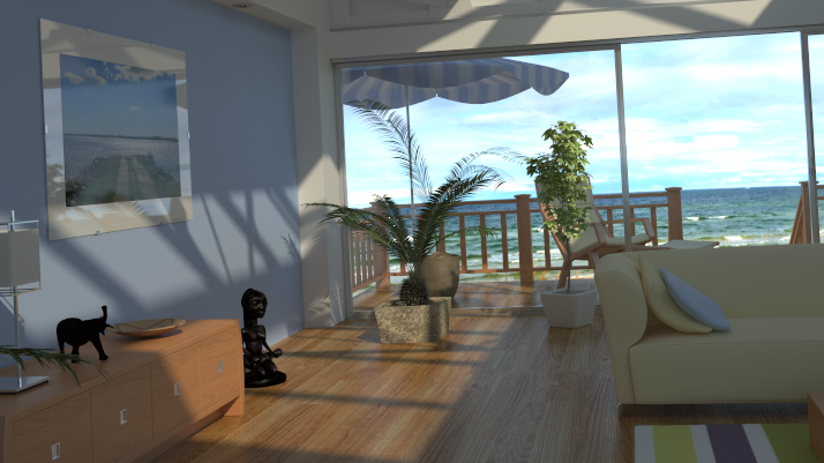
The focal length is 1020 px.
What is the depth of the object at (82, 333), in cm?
396.4
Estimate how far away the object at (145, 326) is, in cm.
450.0
